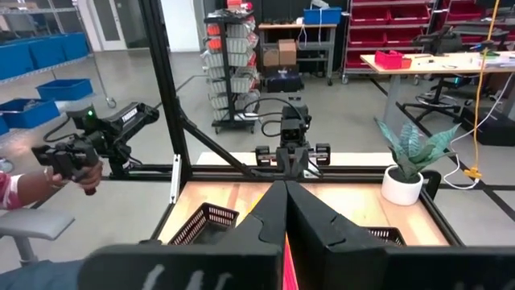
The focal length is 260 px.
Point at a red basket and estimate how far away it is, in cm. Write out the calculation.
Pixel: (367, 15)
Edges: (351, 16), (388, 16)
Apparent size = 388 - 351 = 37 px
Actual size: about 52.5 cm
Distance from the camera = focal length * actual size / apparent size = 260 * 52.5 / 37 = 368.9 cm
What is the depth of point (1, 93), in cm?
326.8
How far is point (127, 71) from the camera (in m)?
4.924
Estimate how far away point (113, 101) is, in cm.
362.0
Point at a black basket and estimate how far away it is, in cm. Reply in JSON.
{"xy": [208, 224], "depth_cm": 70.2}
